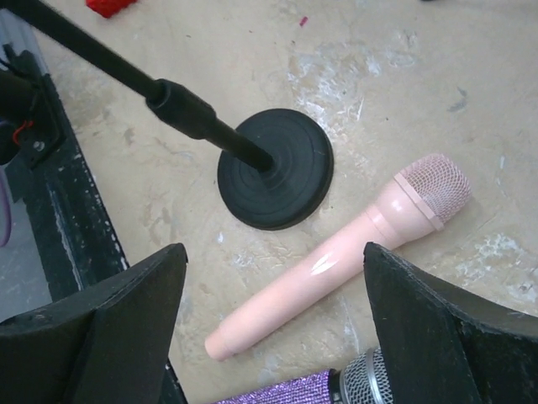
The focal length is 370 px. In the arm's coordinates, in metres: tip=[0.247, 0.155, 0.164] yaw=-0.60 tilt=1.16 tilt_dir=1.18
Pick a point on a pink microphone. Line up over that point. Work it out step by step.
Pink microphone: at (350, 252)
Going straight down, the gripper lands at: (358, 294)
Gap right in the image: about 0.004 m
Gap up in the image: about 0.026 m
Image right, in the arm's axes = (cos(yaw), sin(yaw)) = (cos(-0.60), sin(-0.60)) = (0.825, -0.565)
Image up, in the arm's axes = (-sin(yaw), cos(yaw)) = (0.565, 0.825)
Move = gap right * image right + gap up * image up = 0.004 * (0.825, -0.565) + 0.026 * (0.565, 0.825) = (0.018, 0.019) m
Target = tip + move = (0.247, 0.155) + (0.018, 0.019) = (0.265, 0.174) m
Distance to move = sqrt(0.018^2 + 0.019^2) = 0.026 m
Lined up to begin with (within 0.02 m)? 0.026 >= 0.02, so no
